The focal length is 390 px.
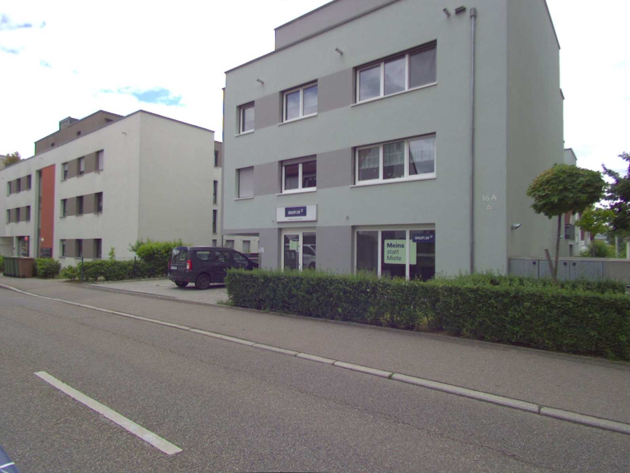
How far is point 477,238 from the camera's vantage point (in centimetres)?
1117

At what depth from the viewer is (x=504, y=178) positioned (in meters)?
10.8

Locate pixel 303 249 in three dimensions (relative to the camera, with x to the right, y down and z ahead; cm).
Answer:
(-44, 49, 1513)

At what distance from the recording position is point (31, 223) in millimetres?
33241

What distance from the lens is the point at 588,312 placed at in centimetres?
575

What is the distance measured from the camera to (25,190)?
34478mm

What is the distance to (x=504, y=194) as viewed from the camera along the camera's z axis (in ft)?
35.4

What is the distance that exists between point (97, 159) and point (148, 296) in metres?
17.9

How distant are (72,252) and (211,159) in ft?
41.0

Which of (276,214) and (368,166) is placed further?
(276,214)

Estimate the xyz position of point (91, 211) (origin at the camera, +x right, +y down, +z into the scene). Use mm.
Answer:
(-15343, -1636, 25933)

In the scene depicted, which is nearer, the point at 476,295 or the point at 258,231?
the point at 476,295

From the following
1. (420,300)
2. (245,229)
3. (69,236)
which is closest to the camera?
(420,300)

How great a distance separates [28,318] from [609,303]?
10.8m

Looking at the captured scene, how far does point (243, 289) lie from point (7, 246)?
141 feet

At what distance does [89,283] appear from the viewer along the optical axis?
1628cm

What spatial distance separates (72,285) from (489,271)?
15.6 meters

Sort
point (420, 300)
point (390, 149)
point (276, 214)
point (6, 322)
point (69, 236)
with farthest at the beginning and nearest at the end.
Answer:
1. point (69, 236)
2. point (276, 214)
3. point (390, 149)
4. point (6, 322)
5. point (420, 300)

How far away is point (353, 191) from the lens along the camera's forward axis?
1355cm

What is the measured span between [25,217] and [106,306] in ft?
104

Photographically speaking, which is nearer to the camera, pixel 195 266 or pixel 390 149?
pixel 390 149

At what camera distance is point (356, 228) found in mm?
13719

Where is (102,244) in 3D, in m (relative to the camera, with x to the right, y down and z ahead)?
(-13.89, 0.54, 24.78)
